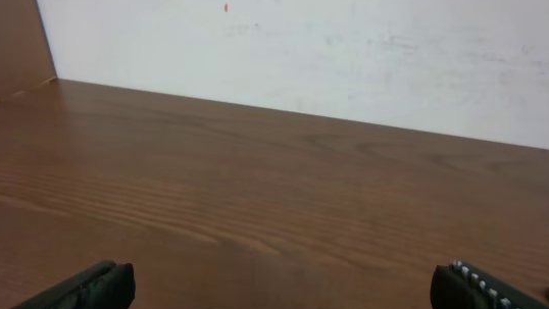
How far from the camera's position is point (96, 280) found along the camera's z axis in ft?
0.26

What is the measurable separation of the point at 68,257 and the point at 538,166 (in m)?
0.65

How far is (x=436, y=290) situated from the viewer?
9.4cm

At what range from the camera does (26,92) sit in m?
0.62

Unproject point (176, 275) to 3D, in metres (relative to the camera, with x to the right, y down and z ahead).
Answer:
(-0.087, 0.107, 0.292)

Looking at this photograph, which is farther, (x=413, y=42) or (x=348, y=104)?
(x=348, y=104)

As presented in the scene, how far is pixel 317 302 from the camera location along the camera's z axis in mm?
278

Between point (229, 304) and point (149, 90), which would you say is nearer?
point (229, 304)

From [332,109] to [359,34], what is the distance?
0.448 ft

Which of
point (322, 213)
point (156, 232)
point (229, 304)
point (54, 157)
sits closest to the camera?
point (229, 304)

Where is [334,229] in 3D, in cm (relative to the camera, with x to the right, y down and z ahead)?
(6.5, 8.2, 35.7)

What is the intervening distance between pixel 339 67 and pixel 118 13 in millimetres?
402

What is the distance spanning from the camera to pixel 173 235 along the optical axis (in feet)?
1.10

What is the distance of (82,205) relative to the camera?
363 millimetres

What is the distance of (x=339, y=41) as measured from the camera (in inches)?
21.74

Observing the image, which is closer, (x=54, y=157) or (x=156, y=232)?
(x=156, y=232)

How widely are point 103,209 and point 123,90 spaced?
1.202 feet

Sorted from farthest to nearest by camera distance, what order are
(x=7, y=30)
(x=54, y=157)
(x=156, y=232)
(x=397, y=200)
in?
(x=7, y=30) > (x=54, y=157) > (x=397, y=200) > (x=156, y=232)

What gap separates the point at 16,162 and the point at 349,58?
50.2 cm

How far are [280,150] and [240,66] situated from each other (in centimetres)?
19.7

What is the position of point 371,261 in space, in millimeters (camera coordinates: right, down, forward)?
(96, 106, 321)

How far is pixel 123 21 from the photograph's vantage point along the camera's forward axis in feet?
1.99

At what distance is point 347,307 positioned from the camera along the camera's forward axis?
275 millimetres
